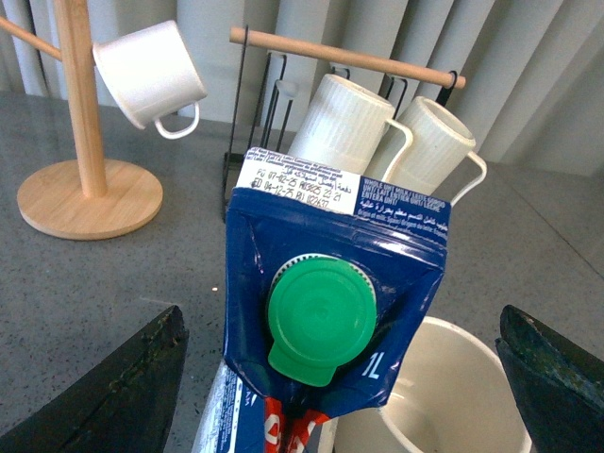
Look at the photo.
What is the remaining forward travel for the fingers to reach the wooden mug tree? 10.1 inches
Estimate the straight-line distance from the gripper tips to the small white cup located at column 346, row 120. 10.4 inches
If the gripper were to line up with the wooden mug tree, would it shift left or right? left
How far off are the gripper fingertips from the green cap? 0.2 inches
